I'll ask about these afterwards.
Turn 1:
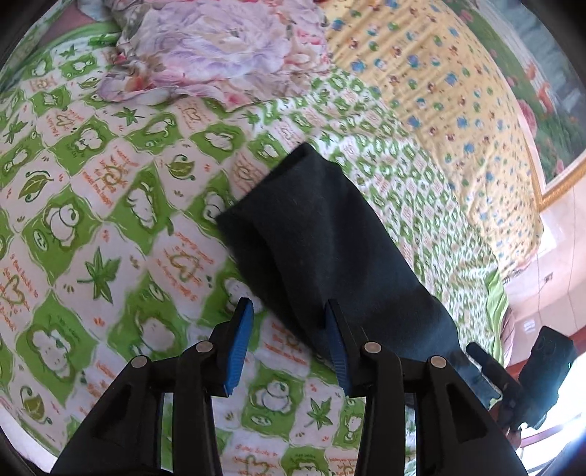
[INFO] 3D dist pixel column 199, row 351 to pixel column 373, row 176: 350 mm
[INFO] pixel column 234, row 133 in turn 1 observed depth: 180 mm
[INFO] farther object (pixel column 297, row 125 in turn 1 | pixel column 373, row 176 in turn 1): pixel column 373, row 176 in turn 1
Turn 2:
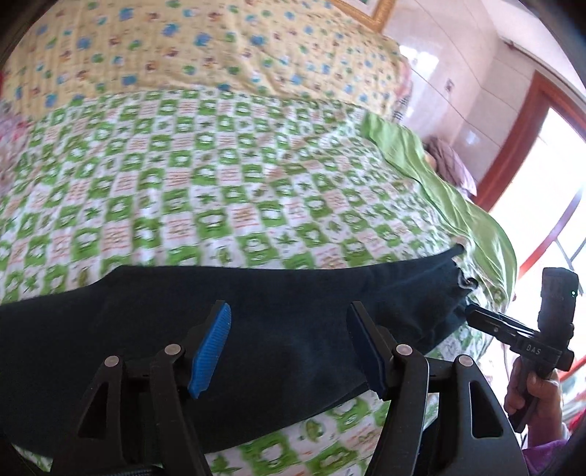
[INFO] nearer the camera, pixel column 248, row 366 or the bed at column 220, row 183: pixel column 248, row 366
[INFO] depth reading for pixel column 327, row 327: 207 mm
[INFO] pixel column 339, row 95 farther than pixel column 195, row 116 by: 221 mm
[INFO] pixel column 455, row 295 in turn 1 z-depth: 408 mm
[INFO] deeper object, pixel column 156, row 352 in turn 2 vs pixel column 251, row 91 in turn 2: pixel column 251, row 91 in turn 2
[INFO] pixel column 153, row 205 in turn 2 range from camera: 245 mm
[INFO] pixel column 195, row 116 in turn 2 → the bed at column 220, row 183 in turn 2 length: 186 mm
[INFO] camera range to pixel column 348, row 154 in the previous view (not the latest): 317 mm
